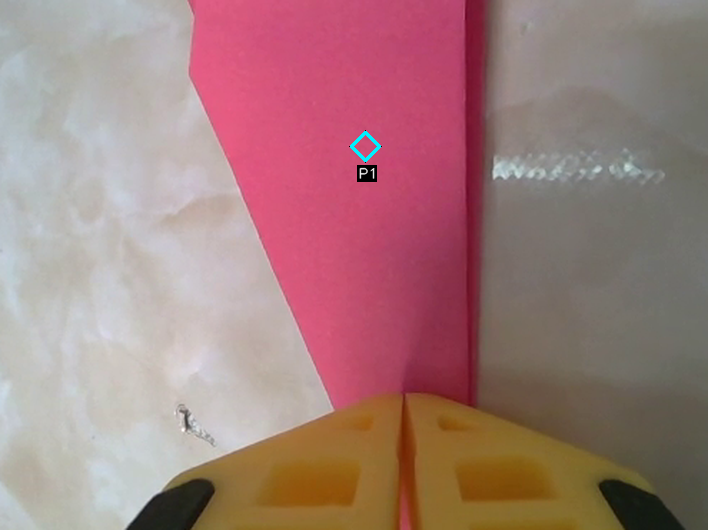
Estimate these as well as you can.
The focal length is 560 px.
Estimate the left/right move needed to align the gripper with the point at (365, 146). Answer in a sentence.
The side offset from the fingertips to the point at (365, 146) works out to 0.7cm to the left.

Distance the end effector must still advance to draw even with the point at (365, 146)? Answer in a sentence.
To be level with the point at (365, 146), the gripper must still advance 1.7cm.

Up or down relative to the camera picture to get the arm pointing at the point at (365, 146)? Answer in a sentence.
For the jaws to point directly at the point at (365, 146), the camera frame direction is up.

